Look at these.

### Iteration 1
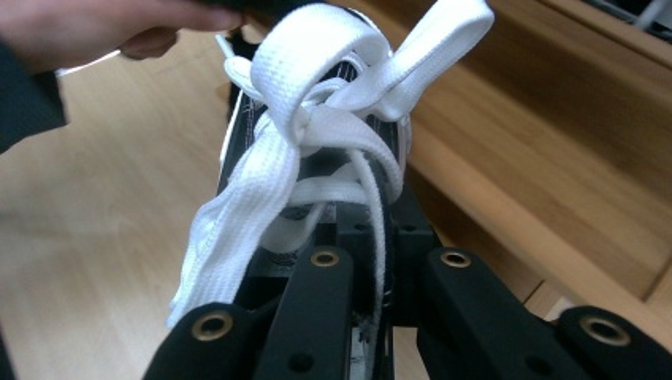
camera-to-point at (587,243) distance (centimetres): 17.7
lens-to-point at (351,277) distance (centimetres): 6.8

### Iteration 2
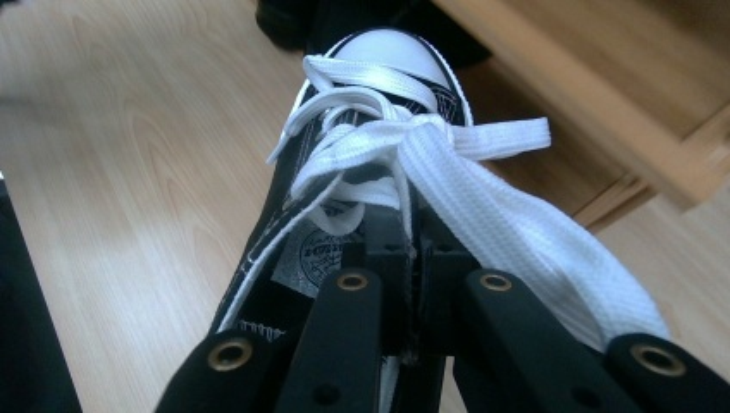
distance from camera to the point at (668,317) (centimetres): 31.5
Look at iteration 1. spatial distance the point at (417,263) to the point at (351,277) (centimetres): 2.1
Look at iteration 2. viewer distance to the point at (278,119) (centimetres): 38.8
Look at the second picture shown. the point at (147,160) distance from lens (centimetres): 36.2
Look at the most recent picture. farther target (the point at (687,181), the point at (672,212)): point at (672,212)
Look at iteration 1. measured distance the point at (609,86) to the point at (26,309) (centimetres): 53.1
